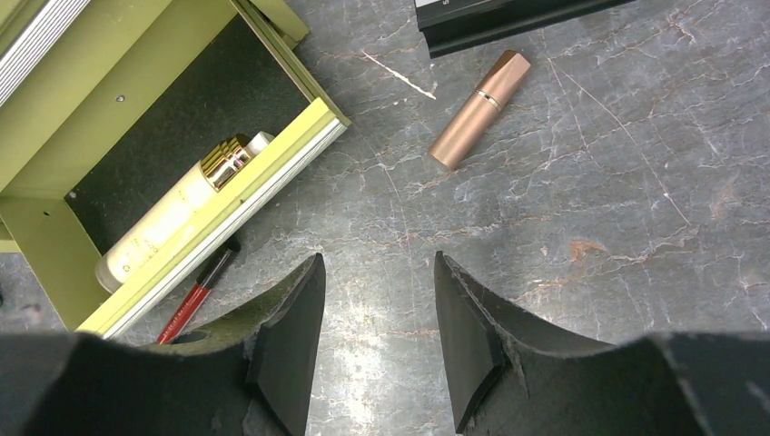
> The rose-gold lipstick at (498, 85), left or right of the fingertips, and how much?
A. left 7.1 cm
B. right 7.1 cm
B
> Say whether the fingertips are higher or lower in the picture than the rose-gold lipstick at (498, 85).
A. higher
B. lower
B
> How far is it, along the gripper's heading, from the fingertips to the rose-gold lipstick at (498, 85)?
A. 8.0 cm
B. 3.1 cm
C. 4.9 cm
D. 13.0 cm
D
